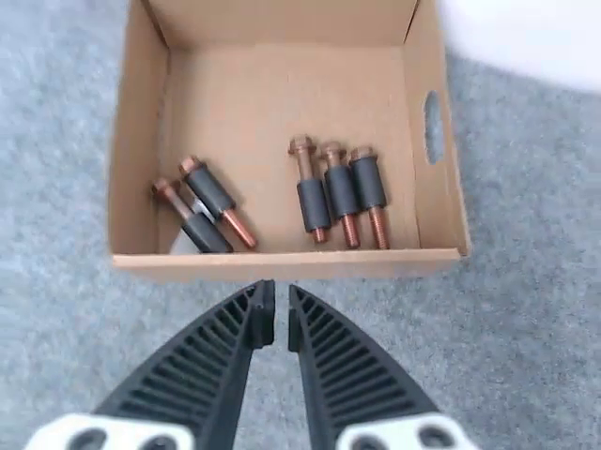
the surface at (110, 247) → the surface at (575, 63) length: 0.342 m.
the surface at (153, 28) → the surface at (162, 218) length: 0.132 m.
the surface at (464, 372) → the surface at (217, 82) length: 0.269 m.
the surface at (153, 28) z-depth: 0.294 m.
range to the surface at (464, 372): 0.274 m.
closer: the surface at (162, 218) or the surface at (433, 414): The surface at (433, 414).
